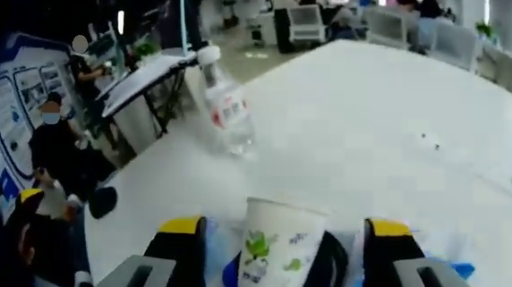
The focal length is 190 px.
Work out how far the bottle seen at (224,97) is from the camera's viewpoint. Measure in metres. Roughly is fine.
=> Estimated at 0.24 metres.
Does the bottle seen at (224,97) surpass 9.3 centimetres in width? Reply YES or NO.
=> NO
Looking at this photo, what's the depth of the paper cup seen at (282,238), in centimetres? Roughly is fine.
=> Its depth is about 12 centimetres.
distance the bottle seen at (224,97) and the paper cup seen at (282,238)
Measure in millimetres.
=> Looks like 192 millimetres.
